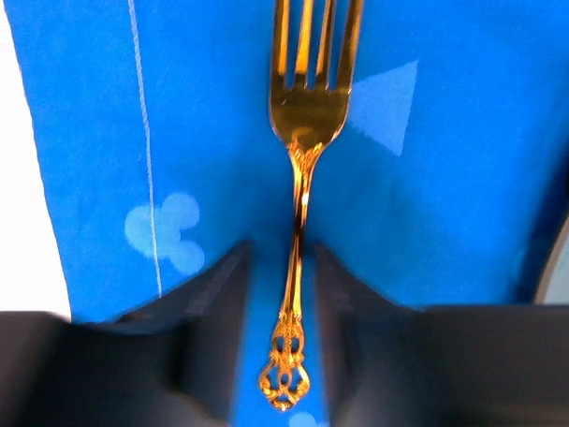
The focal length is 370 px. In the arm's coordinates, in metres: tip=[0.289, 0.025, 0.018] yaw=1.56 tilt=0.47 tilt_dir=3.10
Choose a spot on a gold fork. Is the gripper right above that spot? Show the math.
Gold fork: at (309, 117)
Going straight down, the gripper lands at: (281, 249)
Error right in the image: about 0.010 m
Error up in the image: about 0.054 m
Image right, in the arm's axes = (cos(yaw), sin(yaw)) = (cos(1.56), sin(1.56)) = (0.011, 1.000)
Image up, in the arm's axes = (-sin(yaw), cos(yaw)) = (-1.000, 0.011)
Move = error right * image right + error up * image up = 0.010 * (0.011, 1.000) + 0.054 * (-1.000, 0.011) = (-0.054, 0.011) m
Target = tip + move = (0.289, 0.025) + (-0.054, 0.011) = (0.235, 0.036) m
Length of the move = sqrt((-0.054)^2 + 0.011^2) = 0.055 m
Lined up (within 0.02 m)? 0.055 >= 0.02, so no
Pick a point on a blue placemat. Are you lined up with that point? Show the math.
Blue placemat: at (440, 195)
Going straight down, the gripper lands at: (281, 249)
Error right in the image: about 0.059 m
Error up in the image: about 0.026 m
Image right, in the arm's axes = (cos(yaw), sin(yaw)) = (cos(1.56), sin(1.56)) = (0.011, 1.000)
Image up, in the arm's axes = (-sin(yaw), cos(yaw)) = (-1.000, 0.011)
Move = error right * image right + error up * image up = 0.059 * (0.011, 1.000) + 0.026 * (-1.000, 0.011) = (-0.025, 0.059) m
Target = tip + move = (0.289, 0.025) + (-0.025, 0.059) = (0.264, 0.084) m
Length of the move = sqrt((-0.025)^2 + 0.059^2) = 0.064 m
Lined up (within 0.02 m)? 0.064 >= 0.02, so no
